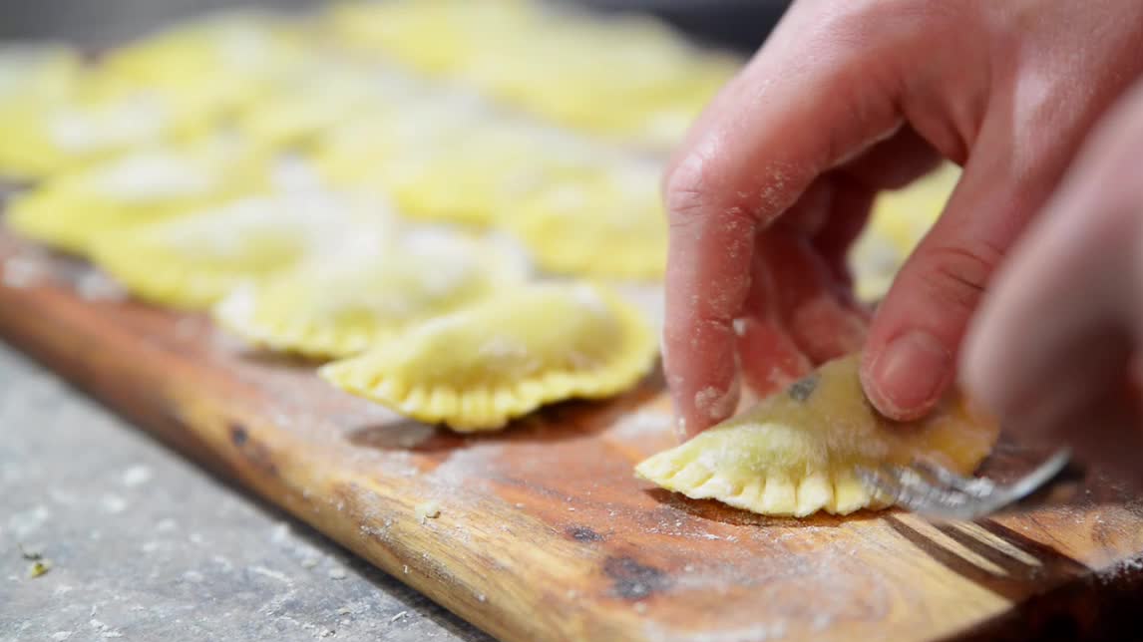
| 3D distance between the metal fork located at x=956, y=489 and the fresh pasta dough located at x=816, y=449 | 4 cm |
| the fresh pasta dough located at x=816, y=449 size along longest axis | 8 cm |
| distance camera to the fresh pasta dough located at x=816, y=449 | 42 cm |
| depth at the metal fork located at x=956, y=489 | 40 cm |
